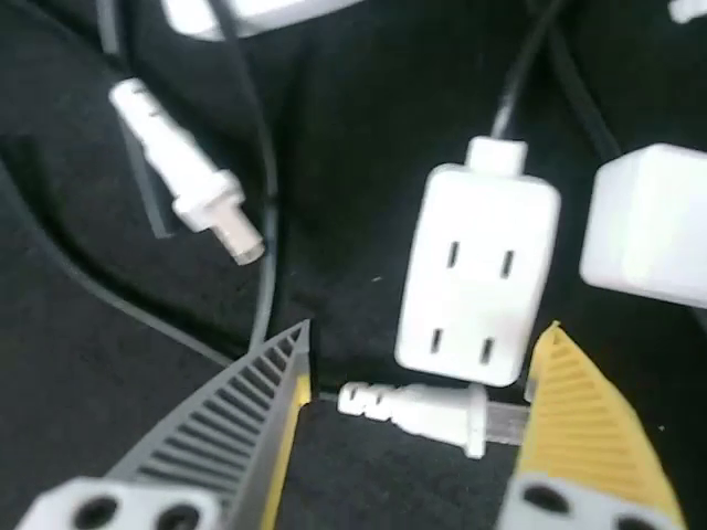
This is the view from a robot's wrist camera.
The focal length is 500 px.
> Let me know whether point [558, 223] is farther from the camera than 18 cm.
Nope.
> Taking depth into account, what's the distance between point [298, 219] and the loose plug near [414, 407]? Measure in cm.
5.9 cm.
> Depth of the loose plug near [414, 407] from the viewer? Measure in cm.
13.2 cm.
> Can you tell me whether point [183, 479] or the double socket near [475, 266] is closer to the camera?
Point [183, 479].
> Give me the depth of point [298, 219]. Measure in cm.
13.9 cm.
